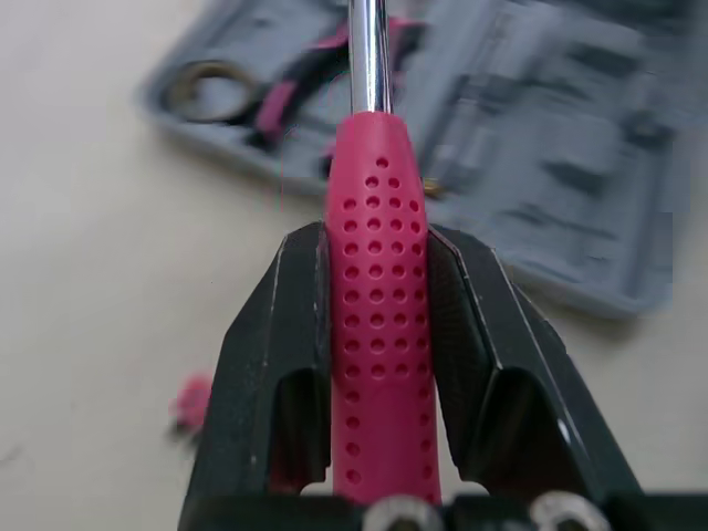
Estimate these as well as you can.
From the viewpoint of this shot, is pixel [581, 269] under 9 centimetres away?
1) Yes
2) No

2

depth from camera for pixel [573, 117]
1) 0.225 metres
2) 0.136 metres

1

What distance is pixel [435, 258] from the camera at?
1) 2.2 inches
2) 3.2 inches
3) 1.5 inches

2

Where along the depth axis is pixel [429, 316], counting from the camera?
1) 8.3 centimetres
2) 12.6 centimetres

1

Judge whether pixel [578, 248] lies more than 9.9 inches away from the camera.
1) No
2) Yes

1

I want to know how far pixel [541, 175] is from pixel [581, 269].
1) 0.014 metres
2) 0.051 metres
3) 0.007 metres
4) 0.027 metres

2

